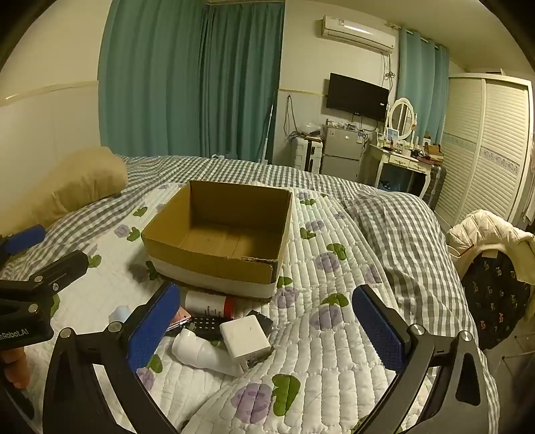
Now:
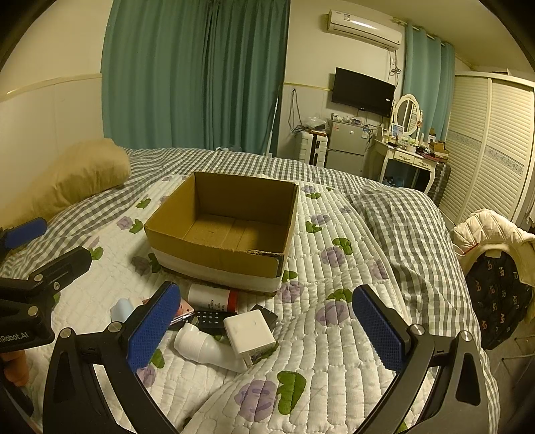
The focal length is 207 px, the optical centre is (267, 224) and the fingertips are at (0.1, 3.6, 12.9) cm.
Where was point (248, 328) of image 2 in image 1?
[244, 333]
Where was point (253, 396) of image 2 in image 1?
[249, 399]
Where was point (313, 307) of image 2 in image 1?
[308, 312]
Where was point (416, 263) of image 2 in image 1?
[409, 266]
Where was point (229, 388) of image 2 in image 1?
[226, 392]
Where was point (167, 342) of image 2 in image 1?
[165, 348]
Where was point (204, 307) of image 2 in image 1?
[201, 313]
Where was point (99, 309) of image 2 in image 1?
[98, 316]
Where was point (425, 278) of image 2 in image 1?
[418, 281]
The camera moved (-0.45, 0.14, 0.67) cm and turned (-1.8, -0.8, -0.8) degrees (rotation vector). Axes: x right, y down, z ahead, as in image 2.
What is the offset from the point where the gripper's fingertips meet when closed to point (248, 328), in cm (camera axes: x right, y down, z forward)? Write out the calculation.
Same point in image 1: (244, 333)
Lens distortion: too large to triangulate
Depth ≈ 22.2 cm
Right of the camera ≈ -2.2 cm
Down from the camera ≈ 12.3 cm
Offset = (right, down, depth) − fingertips = (-2.2, 12.3, 22.2) − (0.1, 3.6, 12.9) = (-2.3, 8.7, 9.3) cm
Would the fingertips close on that exact spot? no
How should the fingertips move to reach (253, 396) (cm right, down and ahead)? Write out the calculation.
Same point in image 1: (249, 399)
Lens distortion: too large to triangulate
Depth ≈ 13.8 cm
Right of the camera ≈ -1.2 cm
Down from the camera ≈ 15.6 cm
Offset = (right, down, depth) − fingertips = (-1.2, 15.6, 13.8) − (0.1, 3.6, 12.9) = (-1.3, 12.0, 0.9) cm
Would the fingertips close on that exact spot? no
